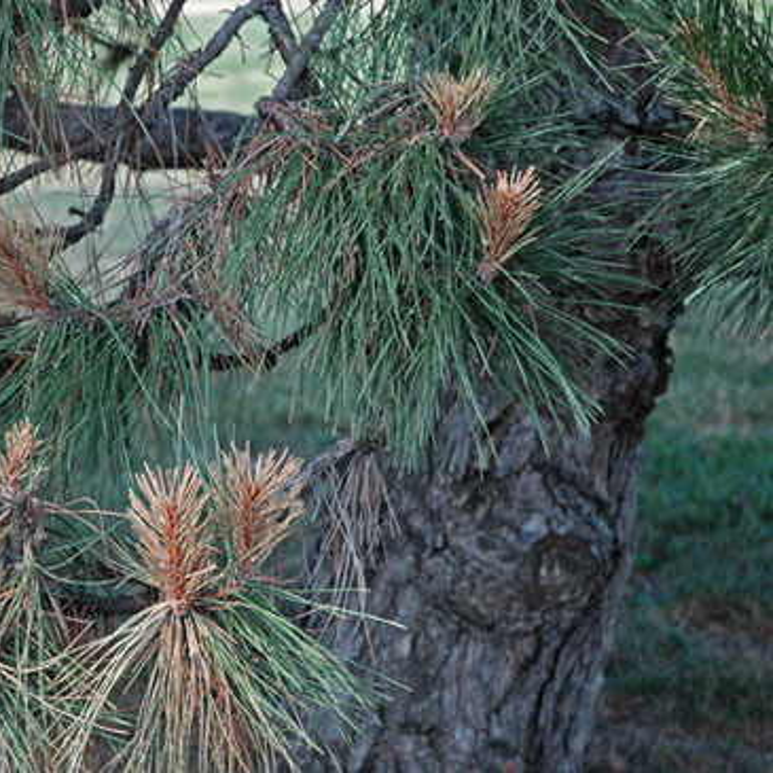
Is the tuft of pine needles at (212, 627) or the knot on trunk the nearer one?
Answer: the tuft of pine needles
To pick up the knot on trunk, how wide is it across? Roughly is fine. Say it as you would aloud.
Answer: six centimetres
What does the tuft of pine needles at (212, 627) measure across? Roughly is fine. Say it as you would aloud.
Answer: fourteen centimetres
